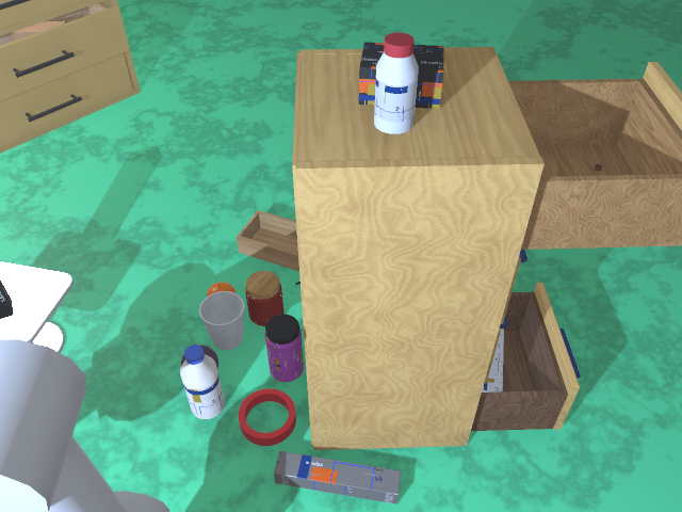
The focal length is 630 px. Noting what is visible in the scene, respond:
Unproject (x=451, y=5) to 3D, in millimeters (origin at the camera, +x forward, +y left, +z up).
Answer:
(2305, -402, 910)

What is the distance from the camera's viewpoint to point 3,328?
1.070 m

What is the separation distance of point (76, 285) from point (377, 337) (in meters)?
0.770

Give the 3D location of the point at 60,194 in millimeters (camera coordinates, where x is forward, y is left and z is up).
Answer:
(1537, 682, 149)

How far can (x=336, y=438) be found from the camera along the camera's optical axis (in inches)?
40.66

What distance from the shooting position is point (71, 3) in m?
1.590

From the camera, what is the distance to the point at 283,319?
3.587 feet

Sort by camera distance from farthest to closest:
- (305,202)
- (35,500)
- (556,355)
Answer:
(556,355) > (305,202) > (35,500)

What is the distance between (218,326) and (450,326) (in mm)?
472

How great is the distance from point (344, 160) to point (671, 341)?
2.896ft

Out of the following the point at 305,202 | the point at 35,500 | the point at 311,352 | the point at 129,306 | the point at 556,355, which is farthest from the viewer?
the point at 129,306

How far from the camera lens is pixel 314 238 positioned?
0.717 metres

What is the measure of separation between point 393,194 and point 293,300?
2.148ft

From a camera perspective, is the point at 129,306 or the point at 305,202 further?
the point at 129,306

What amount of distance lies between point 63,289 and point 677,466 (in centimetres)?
108.9

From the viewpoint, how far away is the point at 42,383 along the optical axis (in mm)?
532

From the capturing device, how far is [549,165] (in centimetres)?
88.3

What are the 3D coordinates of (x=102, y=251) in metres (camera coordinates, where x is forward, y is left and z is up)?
(1.396, 0.526, 0.011)

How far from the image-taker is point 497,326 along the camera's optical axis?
84.0 cm

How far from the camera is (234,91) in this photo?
188.0cm

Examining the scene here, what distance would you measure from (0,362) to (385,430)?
635mm

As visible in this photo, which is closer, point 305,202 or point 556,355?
point 305,202

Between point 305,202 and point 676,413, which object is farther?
point 676,413
